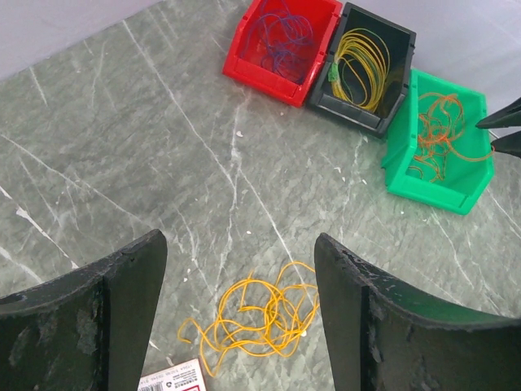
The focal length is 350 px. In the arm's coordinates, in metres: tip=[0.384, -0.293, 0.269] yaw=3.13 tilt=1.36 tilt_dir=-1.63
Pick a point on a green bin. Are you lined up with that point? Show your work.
Green bin: at (452, 195)
Where the gripper would land, going straight down: (198, 320)
Gap right in the image ≈ 0.322 m
Gap up in the image ≈ 0.165 m
Image right, in the arm's axes = (cos(yaw), sin(yaw)) = (cos(3.13), sin(3.13)) = (-1.000, 0.012)
Image up, in the arm's axes = (-sin(yaw), cos(yaw)) = (-0.012, -1.000)
Move = gap right × image right + gap up × image up = 0.322 × (-1.000, 0.012) + 0.165 × (-0.012, -1.000) = (-0.324, -0.161) m
New position = tip + move = (0.384, -0.293) + (-0.324, -0.161) = (0.060, -0.454) m
Length of the move = √((-0.324)² + (-0.161)²) = 0.362 m
Lined up (within 0.02 m)? 0.362 ≥ 0.02, so no
